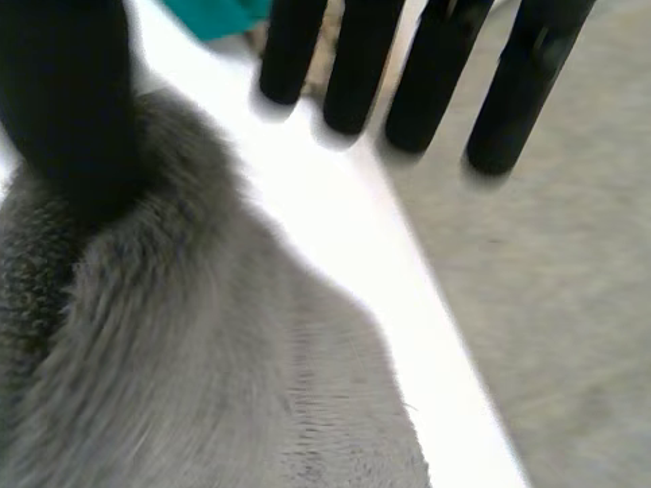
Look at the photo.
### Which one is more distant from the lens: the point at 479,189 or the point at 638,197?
point at 479,189

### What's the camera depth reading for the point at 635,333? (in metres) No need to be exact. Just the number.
0.62

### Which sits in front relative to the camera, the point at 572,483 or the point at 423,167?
point at 572,483

